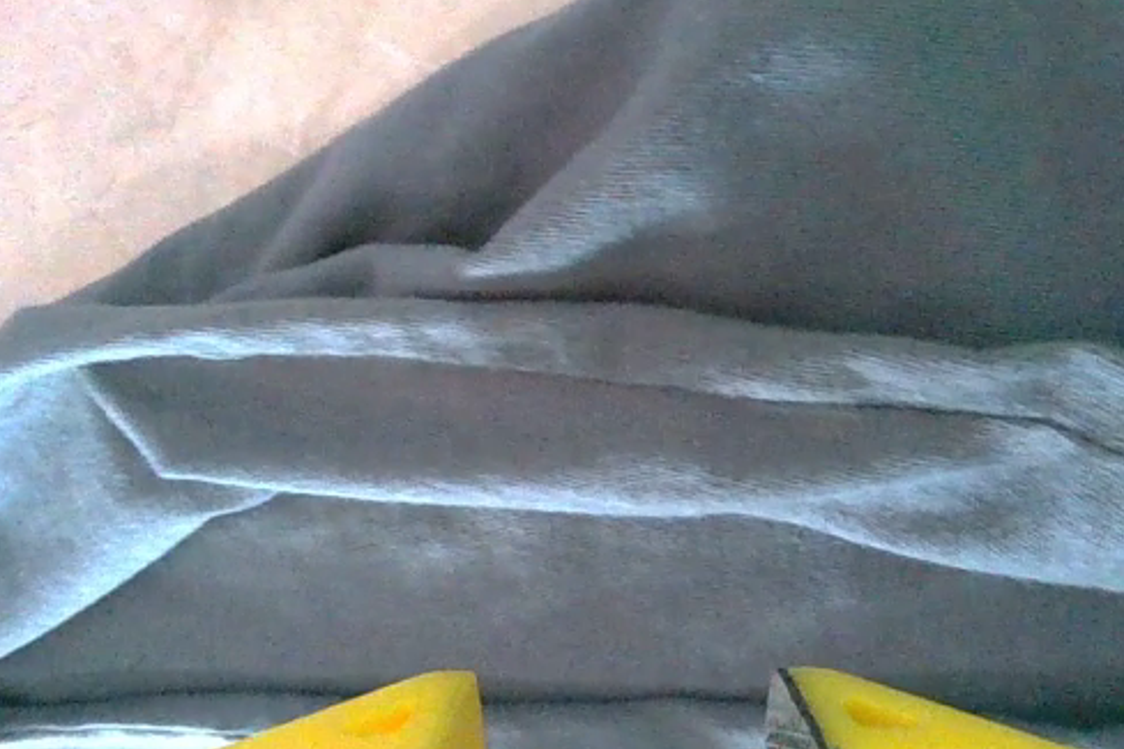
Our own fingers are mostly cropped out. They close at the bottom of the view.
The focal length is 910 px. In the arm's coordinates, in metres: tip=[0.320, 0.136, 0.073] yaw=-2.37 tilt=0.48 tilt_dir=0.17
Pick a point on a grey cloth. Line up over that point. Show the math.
Grey cloth: at (860, 298)
Going straight down, the gripper lands at: (769, 523)
Gap right in the picture ≈ 0.014 m
Gap up in the picture ≈ 0.039 m
Picture right, in the arm's axes = (cos(yaw), sin(yaw)) = (cos(-2.37), sin(-2.37)) = (-0.717, -0.697)
Picture up, in the arm's axes = (-sin(yaw), cos(yaw)) = (0.697, -0.717)
Move = gap right × picture right + gap up × picture up = 0.014 × (-0.717, -0.697) + 0.039 × (0.697, -0.717) = (0.017, -0.038) m
Goal = tip + move = (0.320, 0.136) + (0.017, -0.038) = (0.337, 0.098) m
Distance to move = √(0.017² + (-0.038)²) = 0.042 m
Lined up before moving (within 0.02 m)? 0.042 ≥ 0.02, so no
